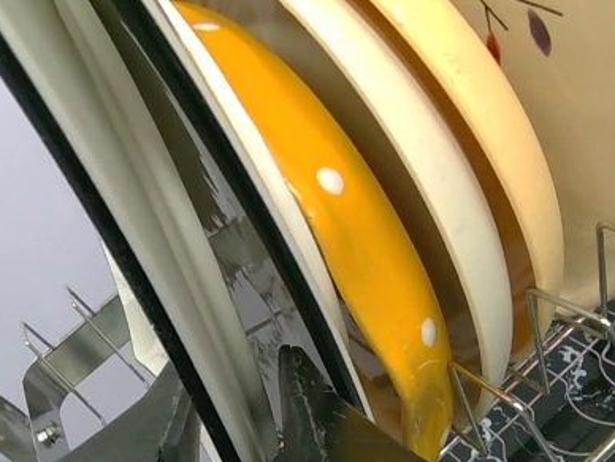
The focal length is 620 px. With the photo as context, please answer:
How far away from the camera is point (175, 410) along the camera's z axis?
3.90 inches

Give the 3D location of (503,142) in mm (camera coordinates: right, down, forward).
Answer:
(45, -20, 150)

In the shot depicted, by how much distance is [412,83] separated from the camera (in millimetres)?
147

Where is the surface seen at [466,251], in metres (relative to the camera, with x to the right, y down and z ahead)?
(0.037, 0.005, 0.147)

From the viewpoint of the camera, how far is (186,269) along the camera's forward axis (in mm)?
102

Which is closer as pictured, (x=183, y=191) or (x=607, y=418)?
(x=183, y=191)

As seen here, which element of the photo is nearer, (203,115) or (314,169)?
(203,115)

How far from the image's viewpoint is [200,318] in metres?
0.102

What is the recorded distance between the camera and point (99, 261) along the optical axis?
548 mm

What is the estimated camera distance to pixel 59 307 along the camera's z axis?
53.7cm

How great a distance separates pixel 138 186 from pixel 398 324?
0.257 feet

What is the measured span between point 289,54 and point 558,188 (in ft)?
0.303

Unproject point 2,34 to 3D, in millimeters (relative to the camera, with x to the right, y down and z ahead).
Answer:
(-35, -22, 69)

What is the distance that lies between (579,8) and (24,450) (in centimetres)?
28.0

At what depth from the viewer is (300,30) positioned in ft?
0.527

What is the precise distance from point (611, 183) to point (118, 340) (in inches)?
10.15

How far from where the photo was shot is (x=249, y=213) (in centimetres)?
10.0

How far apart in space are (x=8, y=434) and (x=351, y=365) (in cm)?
22.8

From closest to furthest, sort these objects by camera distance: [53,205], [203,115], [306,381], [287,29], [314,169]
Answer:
[203,115] → [306,381] → [314,169] → [287,29] → [53,205]

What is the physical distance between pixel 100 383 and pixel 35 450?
0.317 m

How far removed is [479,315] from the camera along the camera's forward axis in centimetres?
15.5

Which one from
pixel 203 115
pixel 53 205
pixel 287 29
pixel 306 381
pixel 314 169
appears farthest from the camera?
pixel 53 205

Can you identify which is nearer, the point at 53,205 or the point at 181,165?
the point at 181,165
